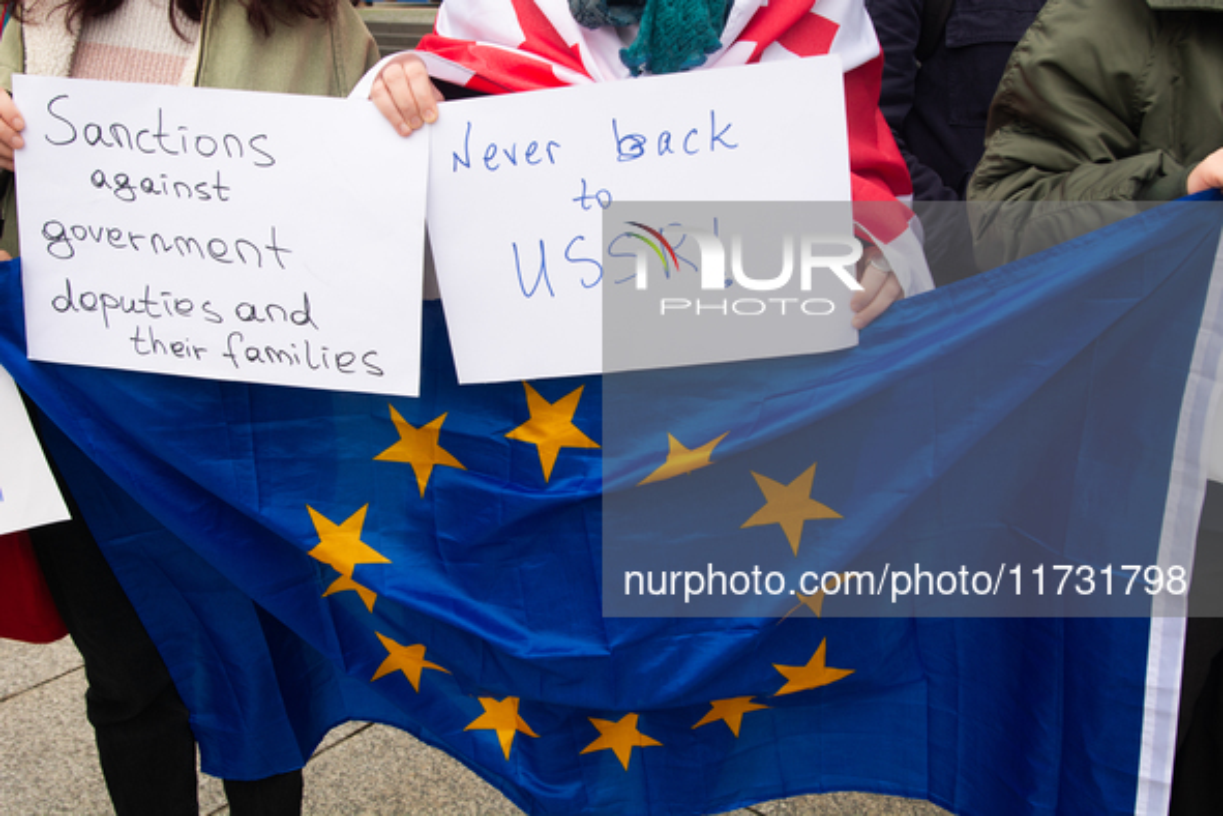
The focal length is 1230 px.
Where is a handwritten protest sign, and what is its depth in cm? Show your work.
Pixel: (594, 162)
Edge pixels: (437, 270), (843, 88)
Size in the image = sqrt((843 - 437)^2 + (270 - 88)^2) = 445 px
Actual size ≈ 44.0 cm
Distance = focal length * actual size / size in the image = 1230 * 44.0 / 445 = 121.6 cm
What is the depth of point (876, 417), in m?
1.299
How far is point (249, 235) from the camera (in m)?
1.250
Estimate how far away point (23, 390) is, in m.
1.320
